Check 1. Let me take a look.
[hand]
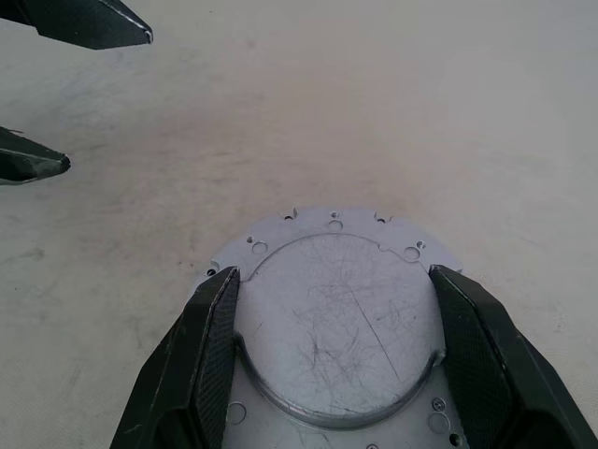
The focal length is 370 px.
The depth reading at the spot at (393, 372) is 8.4cm.
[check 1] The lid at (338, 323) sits 9.3cm from the camera.
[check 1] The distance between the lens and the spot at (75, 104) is 24.6cm.
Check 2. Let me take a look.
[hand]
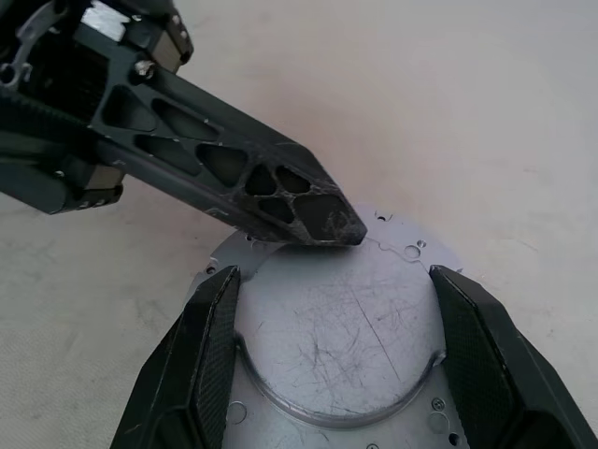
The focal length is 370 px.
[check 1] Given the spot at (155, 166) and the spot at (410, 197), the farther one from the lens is the spot at (155, 166).
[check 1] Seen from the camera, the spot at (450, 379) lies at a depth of 8.4cm.
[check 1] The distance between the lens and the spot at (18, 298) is 14.9cm.
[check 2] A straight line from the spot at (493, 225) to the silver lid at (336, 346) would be 9.6cm long.
